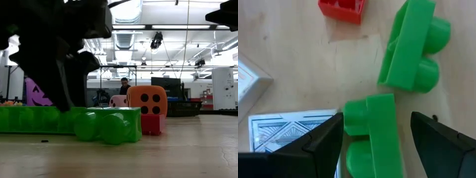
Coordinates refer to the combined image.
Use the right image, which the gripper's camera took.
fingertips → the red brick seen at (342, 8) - 0.081 meters.
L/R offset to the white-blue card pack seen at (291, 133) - Left: 0.063 meters.
